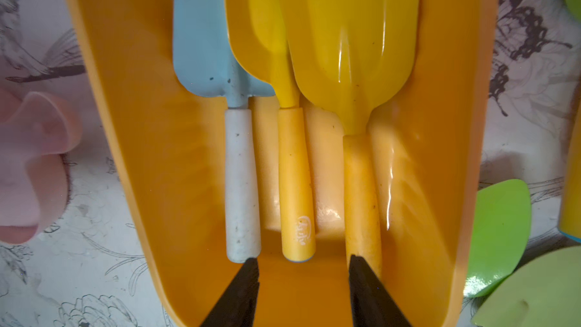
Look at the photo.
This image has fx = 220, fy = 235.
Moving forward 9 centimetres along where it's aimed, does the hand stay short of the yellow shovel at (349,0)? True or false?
False

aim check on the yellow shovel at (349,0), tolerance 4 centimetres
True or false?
False

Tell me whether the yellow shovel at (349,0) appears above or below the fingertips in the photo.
Above

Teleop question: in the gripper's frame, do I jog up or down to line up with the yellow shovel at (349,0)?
Up

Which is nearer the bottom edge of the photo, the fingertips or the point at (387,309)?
The point at (387,309)

